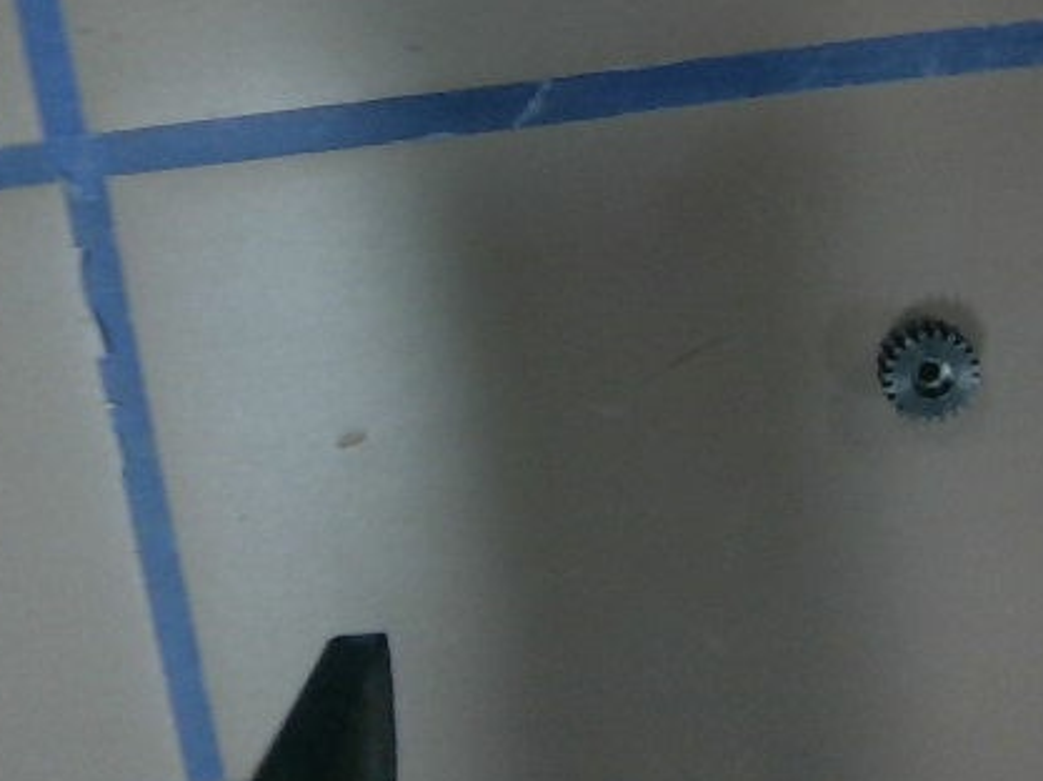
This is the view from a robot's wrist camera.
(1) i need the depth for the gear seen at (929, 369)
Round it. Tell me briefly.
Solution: The gear seen at (929, 369) has a depth from the camera of 10in.
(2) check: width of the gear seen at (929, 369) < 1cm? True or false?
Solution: False.
